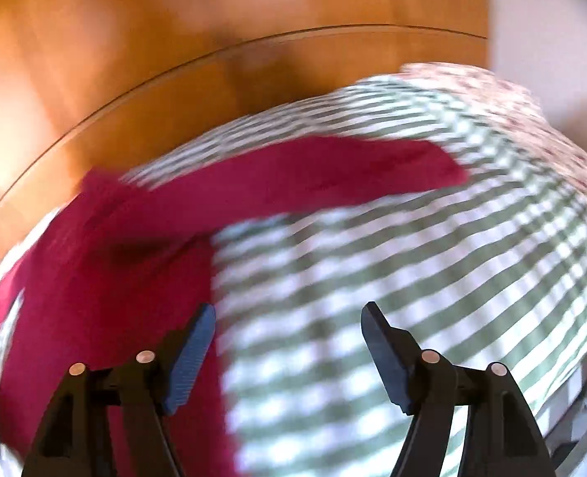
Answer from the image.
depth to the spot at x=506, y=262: 171 mm
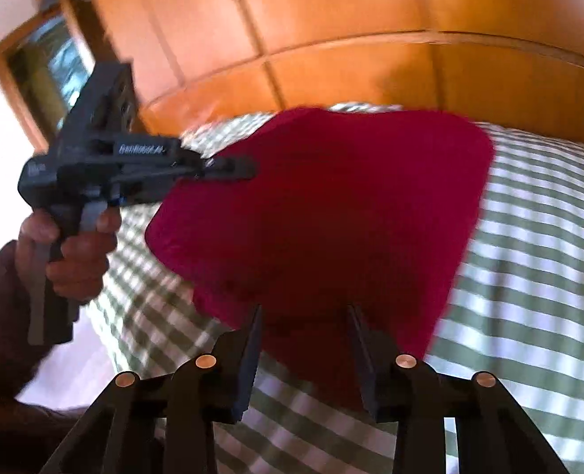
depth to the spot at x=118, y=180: 135 mm
